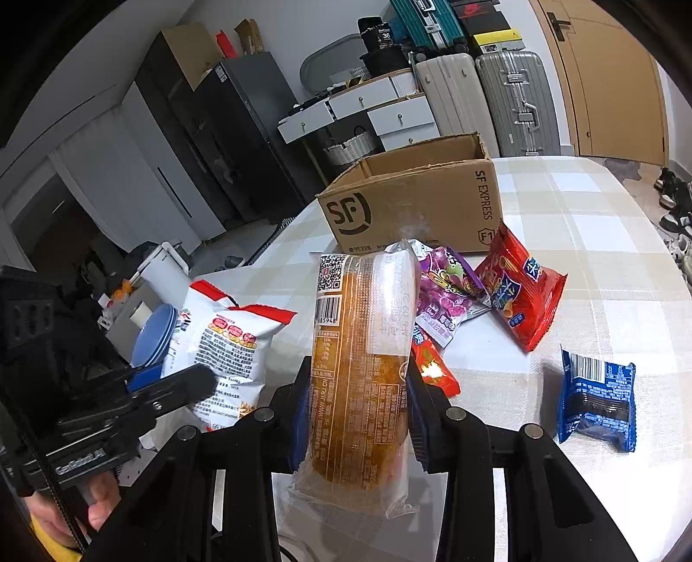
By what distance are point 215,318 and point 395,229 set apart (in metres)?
0.219

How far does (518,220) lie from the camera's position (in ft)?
0.967

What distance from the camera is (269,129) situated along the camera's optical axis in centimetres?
157.3

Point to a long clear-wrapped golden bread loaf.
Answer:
(363, 359)

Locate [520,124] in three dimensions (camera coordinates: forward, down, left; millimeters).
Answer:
(935, -888, -824)

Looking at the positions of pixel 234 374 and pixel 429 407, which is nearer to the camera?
pixel 429 407

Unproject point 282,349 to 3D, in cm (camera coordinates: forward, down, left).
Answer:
(29.7, 5.8, 8.8)

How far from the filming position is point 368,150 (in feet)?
5.082

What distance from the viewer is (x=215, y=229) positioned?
9.245 ft

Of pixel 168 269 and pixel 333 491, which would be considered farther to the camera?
pixel 168 269

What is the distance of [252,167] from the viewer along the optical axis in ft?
6.153

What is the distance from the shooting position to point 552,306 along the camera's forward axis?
18.2 centimetres

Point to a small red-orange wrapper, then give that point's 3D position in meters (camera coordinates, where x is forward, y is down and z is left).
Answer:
(433,368), at (0.191, 0.052, -0.057)

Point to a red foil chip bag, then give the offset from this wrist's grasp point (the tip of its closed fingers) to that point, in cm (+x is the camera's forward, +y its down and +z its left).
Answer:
(523, 290), offset (4.7, -4.4, -12.7)

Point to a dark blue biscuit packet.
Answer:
[599,402]

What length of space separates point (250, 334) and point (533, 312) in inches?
8.17

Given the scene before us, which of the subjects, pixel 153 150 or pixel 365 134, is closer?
pixel 365 134

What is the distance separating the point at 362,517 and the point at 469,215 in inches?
11.34

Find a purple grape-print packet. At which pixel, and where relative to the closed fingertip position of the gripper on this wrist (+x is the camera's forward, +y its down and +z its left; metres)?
(446,294), offset (0.093, -0.041, -0.075)

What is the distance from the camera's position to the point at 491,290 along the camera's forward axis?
8.37 inches

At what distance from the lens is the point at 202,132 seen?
5.667 feet

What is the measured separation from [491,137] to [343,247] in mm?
1309
